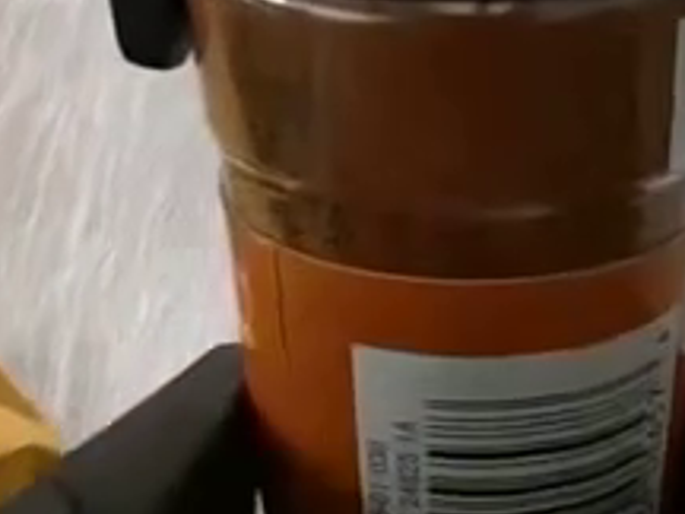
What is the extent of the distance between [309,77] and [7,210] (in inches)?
8.94

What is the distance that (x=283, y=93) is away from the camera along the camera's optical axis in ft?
0.235

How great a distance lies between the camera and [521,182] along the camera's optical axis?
0.228 feet

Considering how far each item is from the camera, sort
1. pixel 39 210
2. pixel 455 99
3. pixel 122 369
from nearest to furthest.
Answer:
1. pixel 455 99
2. pixel 122 369
3. pixel 39 210

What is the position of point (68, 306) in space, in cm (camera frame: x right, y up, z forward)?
(-6.8, -1.2, 25.9)

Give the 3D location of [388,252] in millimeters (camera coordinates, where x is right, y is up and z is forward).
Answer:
(3, 0, 74)

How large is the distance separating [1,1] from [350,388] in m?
0.282

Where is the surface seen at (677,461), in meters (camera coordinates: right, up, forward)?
(0.029, -0.018, 0.088)

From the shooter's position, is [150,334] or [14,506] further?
[150,334]

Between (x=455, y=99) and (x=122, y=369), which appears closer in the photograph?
(x=455, y=99)

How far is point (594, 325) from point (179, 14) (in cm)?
4.0

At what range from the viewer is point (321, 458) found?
0.281 feet

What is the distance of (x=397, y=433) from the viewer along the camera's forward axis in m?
0.081

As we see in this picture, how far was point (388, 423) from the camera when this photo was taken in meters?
0.081

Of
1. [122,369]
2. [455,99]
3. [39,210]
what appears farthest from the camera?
[39,210]

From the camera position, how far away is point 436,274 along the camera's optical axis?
2.89 inches

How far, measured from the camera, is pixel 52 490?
2.85 inches

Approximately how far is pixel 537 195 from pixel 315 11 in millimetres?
19

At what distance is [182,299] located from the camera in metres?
0.253

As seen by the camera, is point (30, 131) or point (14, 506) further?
point (30, 131)

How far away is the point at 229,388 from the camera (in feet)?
0.301

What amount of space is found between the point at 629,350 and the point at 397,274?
1.9 cm
